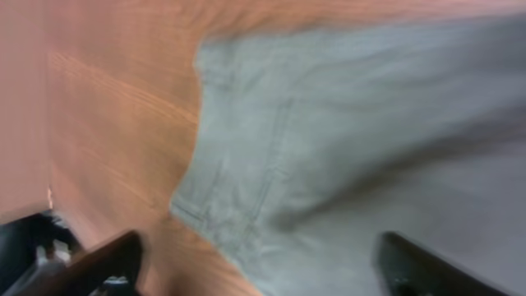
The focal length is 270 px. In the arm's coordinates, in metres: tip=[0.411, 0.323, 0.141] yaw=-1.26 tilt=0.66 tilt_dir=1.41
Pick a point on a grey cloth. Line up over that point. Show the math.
Grey cloth: at (362, 135)
Where the gripper would land: (365, 167)
Error right in the picture ≈ -0.004 m
Error up in the picture ≈ 0.027 m
Picture right, in the arm's axes = (cos(yaw), sin(yaw)) = (cos(-1.26), sin(-1.26)) = (0.306, -0.952)
Picture up, in the arm's axes = (-sin(yaw), cos(yaw)) = (0.952, 0.306)
Move = error right * picture right + error up * picture up = -0.004 * (0.306, -0.952) + 0.027 * (0.952, 0.306) = (0.024, 0.012) m
Target = tip + move = (0.411, 0.323) + (0.024, 0.012) = (0.435, 0.335) m
Length of the move = sqrt(0.024^2 + 0.012^2) = 0.027 m
Lined up before moving (within 0.02 m)? 0.027 >= 0.02, so no
